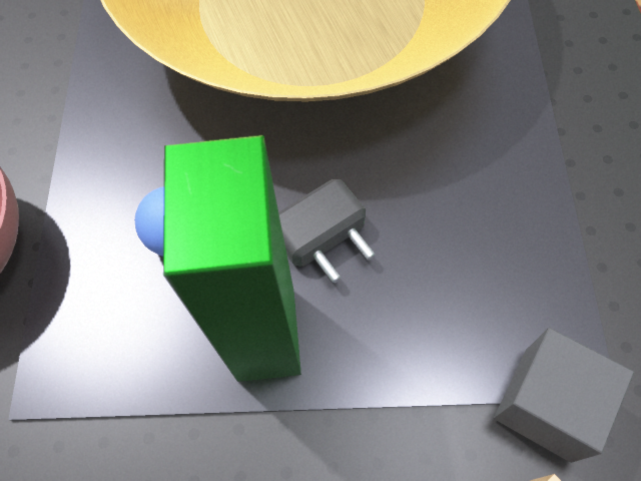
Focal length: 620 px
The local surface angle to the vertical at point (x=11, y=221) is 7°.
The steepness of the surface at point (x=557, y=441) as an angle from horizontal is 90°.
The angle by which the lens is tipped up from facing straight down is 25°.
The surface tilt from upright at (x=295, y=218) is 90°.
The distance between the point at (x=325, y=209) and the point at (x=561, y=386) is 12.1 centimetres.
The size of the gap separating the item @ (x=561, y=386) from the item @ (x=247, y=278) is 8.2 centimetres.
